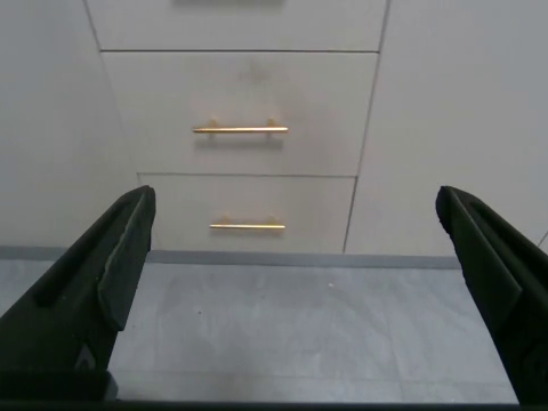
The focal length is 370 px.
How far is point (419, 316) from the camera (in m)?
0.763
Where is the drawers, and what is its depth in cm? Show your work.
Position in the image: (240, 114)
Edges: (122, 114), (364, 114)
Size in pixels = 364 − 122 = 242 px
Actual size ≈ 40.1 cm
Depth = focal length × actual size ÷ size in pixels = 370 × 40.1 ÷ 242 = 61.3 cm
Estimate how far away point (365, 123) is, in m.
0.621
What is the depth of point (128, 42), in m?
0.536
